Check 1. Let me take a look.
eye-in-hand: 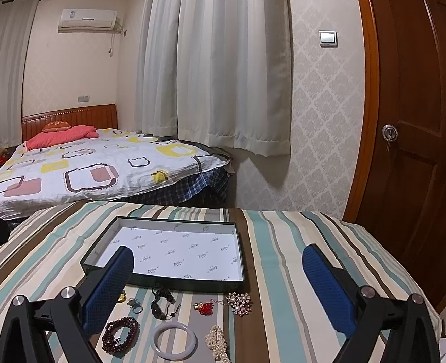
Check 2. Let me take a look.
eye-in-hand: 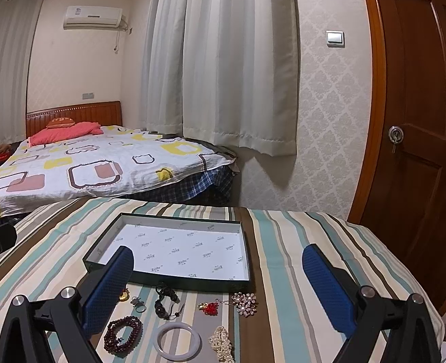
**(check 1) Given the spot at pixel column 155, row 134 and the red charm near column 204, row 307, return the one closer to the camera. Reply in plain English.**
When the spot at pixel column 155, row 134 and the red charm near column 204, row 307 are compared by distance to the camera, the closer is the red charm near column 204, row 307.

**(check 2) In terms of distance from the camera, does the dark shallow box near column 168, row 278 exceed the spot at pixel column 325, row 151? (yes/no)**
No

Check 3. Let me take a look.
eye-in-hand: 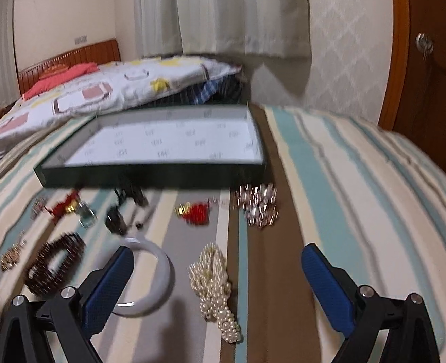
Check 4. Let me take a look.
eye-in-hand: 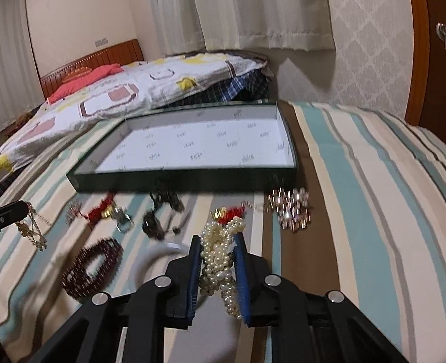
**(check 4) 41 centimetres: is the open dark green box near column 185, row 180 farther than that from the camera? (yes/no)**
No

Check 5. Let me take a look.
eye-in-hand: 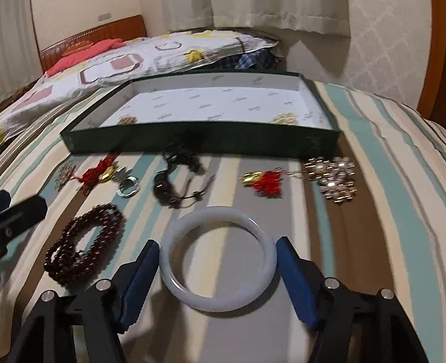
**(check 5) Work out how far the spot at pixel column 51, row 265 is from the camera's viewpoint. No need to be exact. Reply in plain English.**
In camera coordinates, the spot at pixel column 51, row 265 has a depth of 10 centimetres.

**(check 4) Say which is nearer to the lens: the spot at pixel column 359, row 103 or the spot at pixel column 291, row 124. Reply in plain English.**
Measured from the camera, the closer of the spot at pixel column 359, row 103 and the spot at pixel column 291, row 124 is the spot at pixel column 291, row 124.

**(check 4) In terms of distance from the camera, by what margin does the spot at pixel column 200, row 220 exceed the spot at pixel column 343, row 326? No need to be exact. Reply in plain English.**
The extra depth of the spot at pixel column 200, row 220 over the spot at pixel column 343, row 326 is 17 centimetres.

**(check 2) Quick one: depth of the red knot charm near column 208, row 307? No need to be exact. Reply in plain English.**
From the lens, the red knot charm near column 208, row 307 is about 30 centimetres away.

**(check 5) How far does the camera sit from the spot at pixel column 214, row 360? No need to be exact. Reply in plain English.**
In camera coordinates, the spot at pixel column 214, row 360 has a depth of 8 centimetres.

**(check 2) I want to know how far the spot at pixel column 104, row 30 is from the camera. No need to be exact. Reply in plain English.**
The spot at pixel column 104, row 30 has a depth from the camera of 202 centimetres.

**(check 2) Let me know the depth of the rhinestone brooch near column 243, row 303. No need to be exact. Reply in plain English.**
The image puts the rhinestone brooch near column 243, row 303 at a depth of 31 centimetres.

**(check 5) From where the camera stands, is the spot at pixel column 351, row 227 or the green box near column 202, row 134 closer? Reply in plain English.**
Depth-wise, of the spot at pixel column 351, row 227 and the green box near column 202, row 134, the nearer is the spot at pixel column 351, row 227.

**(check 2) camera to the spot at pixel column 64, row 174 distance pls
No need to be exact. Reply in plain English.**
In camera coordinates, the spot at pixel column 64, row 174 has a depth of 75 centimetres.

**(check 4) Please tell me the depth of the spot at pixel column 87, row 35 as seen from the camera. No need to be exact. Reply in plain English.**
The camera is separated from the spot at pixel column 87, row 35 by 175 centimetres.

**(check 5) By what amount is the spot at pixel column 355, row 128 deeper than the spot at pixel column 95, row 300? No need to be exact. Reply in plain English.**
The spot at pixel column 355, row 128 is more remote from the camera than the spot at pixel column 95, row 300 by 18 centimetres.

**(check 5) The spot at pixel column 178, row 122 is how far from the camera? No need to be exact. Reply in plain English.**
Looking through the camera, the spot at pixel column 178, row 122 is about 18 centimetres away.

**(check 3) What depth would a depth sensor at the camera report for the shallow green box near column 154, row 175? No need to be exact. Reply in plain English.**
The image puts the shallow green box near column 154, row 175 at a depth of 22 centimetres.

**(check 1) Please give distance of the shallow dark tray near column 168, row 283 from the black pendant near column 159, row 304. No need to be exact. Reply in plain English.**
The Euclidean distance from the shallow dark tray near column 168, row 283 to the black pendant near column 159, row 304 measures 4 centimetres.

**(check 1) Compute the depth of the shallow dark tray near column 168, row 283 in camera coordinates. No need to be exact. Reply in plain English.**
Relative to the camera, the shallow dark tray near column 168, row 283 sits at a depth of 34 centimetres.

